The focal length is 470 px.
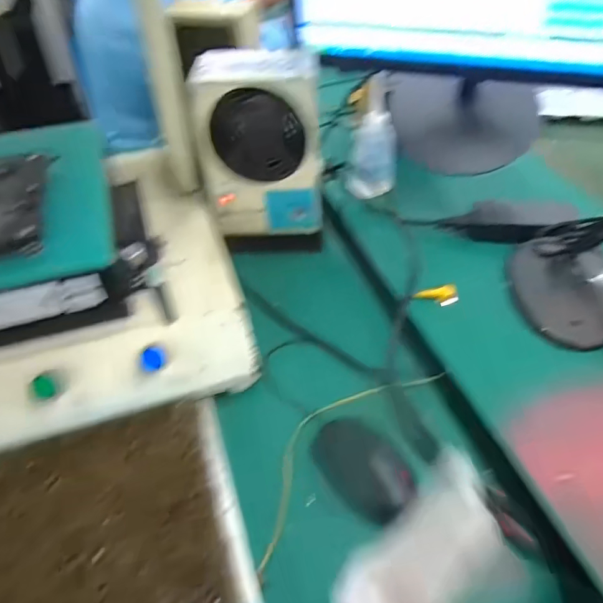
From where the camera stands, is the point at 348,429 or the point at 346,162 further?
the point at 346,162

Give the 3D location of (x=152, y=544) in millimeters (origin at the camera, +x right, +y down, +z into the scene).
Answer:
(-121, 197, 384)

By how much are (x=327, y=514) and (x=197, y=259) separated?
312mm

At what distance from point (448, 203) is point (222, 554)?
0.523 metres

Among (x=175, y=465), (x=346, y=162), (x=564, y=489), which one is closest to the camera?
(x=175, y=465)

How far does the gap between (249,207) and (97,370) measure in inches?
11.34

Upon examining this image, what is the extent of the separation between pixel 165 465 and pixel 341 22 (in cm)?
50.6

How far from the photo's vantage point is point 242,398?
49.5 centimetres

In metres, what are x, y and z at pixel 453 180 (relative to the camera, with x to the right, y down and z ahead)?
(0.212, -0.168, 0.659)

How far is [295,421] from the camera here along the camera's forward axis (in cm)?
47.9

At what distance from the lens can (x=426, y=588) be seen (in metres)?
0.204

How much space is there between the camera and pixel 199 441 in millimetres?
454

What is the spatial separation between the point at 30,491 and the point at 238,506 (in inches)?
7.09

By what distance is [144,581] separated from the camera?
1.179 feet

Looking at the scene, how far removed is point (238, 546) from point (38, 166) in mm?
475

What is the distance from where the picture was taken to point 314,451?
45.1 cm

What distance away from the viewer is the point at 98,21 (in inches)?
44.24

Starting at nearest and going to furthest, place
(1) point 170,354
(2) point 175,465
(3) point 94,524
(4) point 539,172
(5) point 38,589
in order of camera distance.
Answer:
(5) point 38,589
(3) point 94,524
(2) point 175,465
(1) point 170,354
(4) point 539,172

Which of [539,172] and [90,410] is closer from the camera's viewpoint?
[90,410]

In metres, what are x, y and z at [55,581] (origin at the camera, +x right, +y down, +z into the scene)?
(-0.188, 0.215, 0.362)

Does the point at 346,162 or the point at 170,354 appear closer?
the point at 170,354

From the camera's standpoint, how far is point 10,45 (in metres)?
1.812

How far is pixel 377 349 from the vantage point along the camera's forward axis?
1.738 feet
